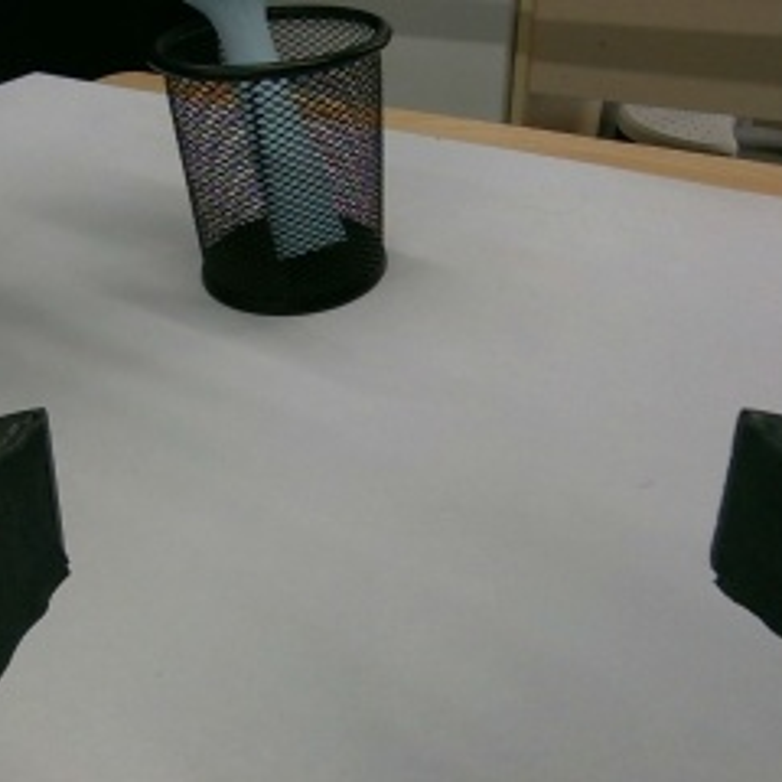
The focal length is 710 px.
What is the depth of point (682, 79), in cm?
126.6
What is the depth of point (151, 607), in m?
0.185
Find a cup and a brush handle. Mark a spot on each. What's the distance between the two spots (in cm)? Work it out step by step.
Cup: at (350, 180), depth ≈ 26.8 cm
Brush handle: at (294, 167), depth ≈ 25.6 cm
Offset across the image ≈ 2.1 cm
Depth offset = 26.8 − 25.6 = 1.2 cm
Total distance = √(offset across the image² + depth offset²) = √(2.1² + 1.2²) = 2.4 cm
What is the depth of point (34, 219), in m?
0.383
